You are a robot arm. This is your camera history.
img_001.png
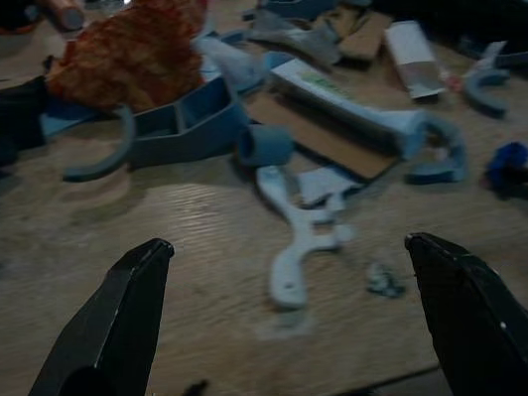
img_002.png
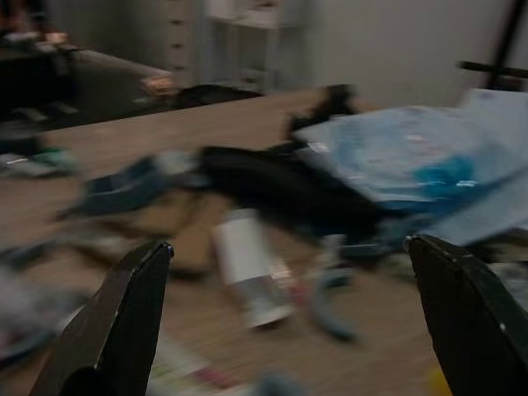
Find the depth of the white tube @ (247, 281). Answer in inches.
Roughly 11.8 in.
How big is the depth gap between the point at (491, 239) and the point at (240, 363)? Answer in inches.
Around 4.3 in deeper.
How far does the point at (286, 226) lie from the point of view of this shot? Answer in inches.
Its depth is about 15.5 in.
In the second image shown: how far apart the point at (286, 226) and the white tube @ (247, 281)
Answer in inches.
Somewhere around 4.1 in.
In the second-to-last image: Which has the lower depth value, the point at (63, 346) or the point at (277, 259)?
The point at (63, 346) is closest.
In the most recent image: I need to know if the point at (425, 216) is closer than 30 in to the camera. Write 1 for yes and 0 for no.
1
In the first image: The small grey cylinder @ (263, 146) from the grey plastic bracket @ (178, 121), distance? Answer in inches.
3.2 in
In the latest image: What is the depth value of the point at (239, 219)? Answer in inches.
I'd estimate 14.3 in.
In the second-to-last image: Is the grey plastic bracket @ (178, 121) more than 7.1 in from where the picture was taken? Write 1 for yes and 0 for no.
1
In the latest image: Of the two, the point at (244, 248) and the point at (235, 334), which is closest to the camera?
Going with the point at (235, 334).
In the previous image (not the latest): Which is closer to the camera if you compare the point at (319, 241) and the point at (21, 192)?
Pretty sure it's the point at (319, 241).
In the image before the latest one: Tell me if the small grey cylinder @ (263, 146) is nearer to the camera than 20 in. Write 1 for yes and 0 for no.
1
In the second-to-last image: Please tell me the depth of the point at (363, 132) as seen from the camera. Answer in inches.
12.3 in from the camera.
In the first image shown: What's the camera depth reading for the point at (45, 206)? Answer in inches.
Maybe 10.9 in.
